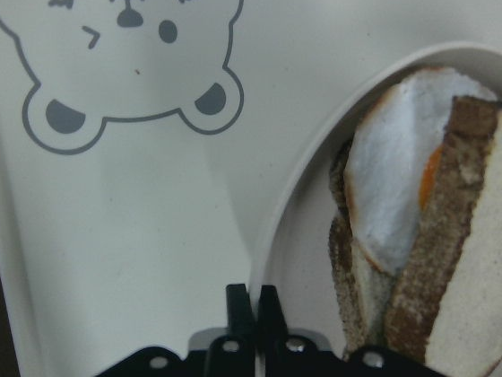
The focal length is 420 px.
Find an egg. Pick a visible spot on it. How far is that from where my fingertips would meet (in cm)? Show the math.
Where the fingertips would meet: pixel (249, 312), depth ≈ 16.0 cm
Egg: pixel (399, 134), depth ≈ 19.5 cm
Ahead = object depth − fingertip depth = 19.5 − 16.0 = 3.5 cm
Right of the fingertips ≈ 7.3 cm
Down from the fingertips ≈ -7.1 cm
Straight-line distance = √(ahead² + right² + down²) = √(3.5² + 7.3² + (-7.1)²) = 10.8 cm
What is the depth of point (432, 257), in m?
0.185
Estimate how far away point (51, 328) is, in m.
0.190
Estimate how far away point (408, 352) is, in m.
0.191
